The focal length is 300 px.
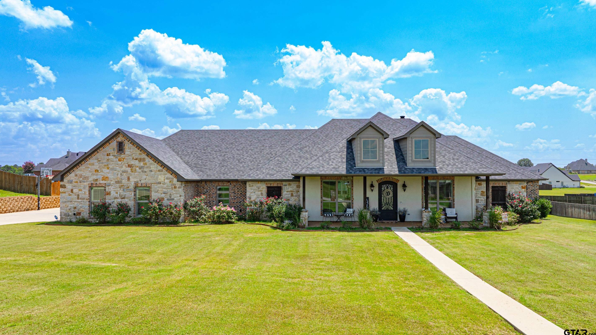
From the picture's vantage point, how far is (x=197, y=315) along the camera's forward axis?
594 cm

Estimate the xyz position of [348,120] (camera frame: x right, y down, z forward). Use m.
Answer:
(3.94, -3.63, 22.90)

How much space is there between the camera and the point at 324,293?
716 cm

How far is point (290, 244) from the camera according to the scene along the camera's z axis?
12.3m

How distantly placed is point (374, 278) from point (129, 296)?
6.15 metres

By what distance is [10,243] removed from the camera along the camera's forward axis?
41.6ft

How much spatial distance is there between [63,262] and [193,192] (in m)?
9.32

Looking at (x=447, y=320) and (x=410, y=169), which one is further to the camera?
(x=410, y=169)

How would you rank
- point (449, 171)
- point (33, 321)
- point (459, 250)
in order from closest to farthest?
point (33, 321) → point (459, 250) → point (449, 171)

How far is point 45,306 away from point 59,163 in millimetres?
65684

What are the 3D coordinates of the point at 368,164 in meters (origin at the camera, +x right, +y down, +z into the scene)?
(4.11, -0.15, 17.21)

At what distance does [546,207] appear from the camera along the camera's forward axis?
64.1ft

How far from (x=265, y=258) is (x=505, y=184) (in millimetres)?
17367

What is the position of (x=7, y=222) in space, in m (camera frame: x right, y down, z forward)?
(-18.03, 3.43, 18.44)

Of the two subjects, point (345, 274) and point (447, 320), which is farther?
point (345, 274)

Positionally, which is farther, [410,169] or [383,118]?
[383,118]

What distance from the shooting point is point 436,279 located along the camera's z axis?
8.17 metres

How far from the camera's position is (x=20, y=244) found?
1254 centimetres

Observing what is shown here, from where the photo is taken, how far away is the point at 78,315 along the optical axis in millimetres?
5926

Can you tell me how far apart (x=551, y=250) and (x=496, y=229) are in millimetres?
4481

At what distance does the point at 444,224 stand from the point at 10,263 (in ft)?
62.4

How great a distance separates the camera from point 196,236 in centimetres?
1399

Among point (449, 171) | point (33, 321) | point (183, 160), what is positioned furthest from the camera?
point (183, 160)
